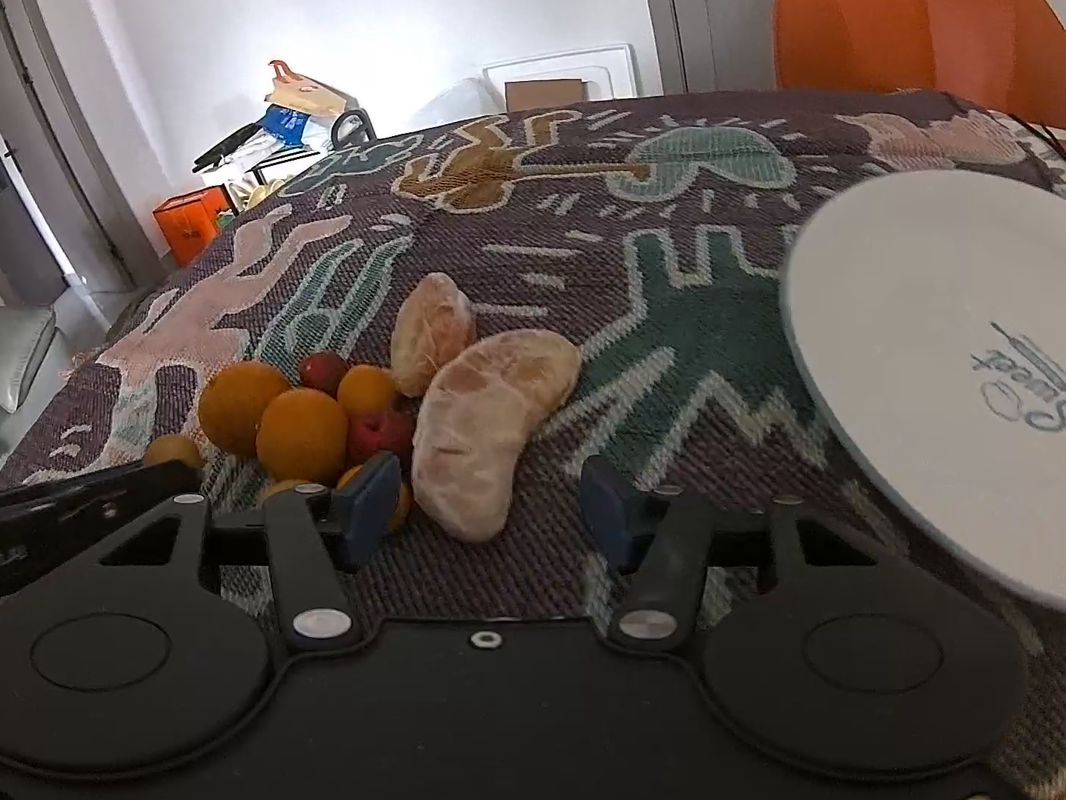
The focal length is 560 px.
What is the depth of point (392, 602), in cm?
15.2
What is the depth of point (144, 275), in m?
2.509
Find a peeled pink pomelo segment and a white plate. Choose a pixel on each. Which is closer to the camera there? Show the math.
Peeled pink pomelo segment: at (490, 398), depth ≈ 19.0 cm
White plate: at (923, 294), depth ≈ 16.8 cm
Compare the depths: 16.8 < 19.0
Answer: white plate
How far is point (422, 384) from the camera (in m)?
0.215
